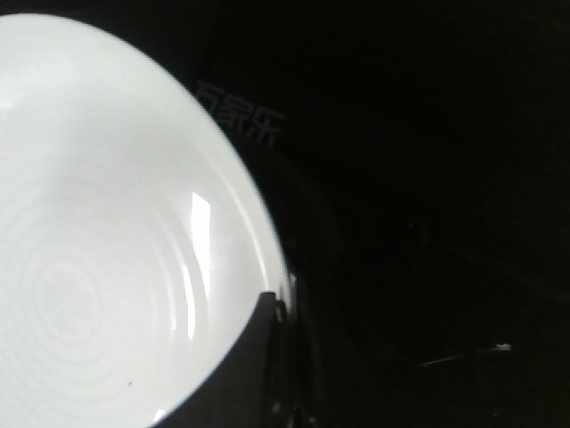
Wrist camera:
how far away is point (x=331, y=135) from the camera in this shot
Report lengths in centimetres. Number only.
18.5
I want to know how far point (x=37, y=43) is from the camera. Report lengths in centimetres. Number only.
13.0
please estimate depth for point (x=449, y=92)
Report lengths in centimetres. Number only.
17.6
How far does point (x=331, y=135) sit from point (x=476, y=152) (centimetres)? Number only.
5.7
Give the depth of point (x=410, y=387) relative to the camera. Report lengths in centimetres. Number only.
17.3
From this vantage point, how far off is point (x=104, y=203) (centimetres)? Number only.
13.5
What's the distance to point (x=476, y=152) from the camera position (centimetres)? Number only.
17.3
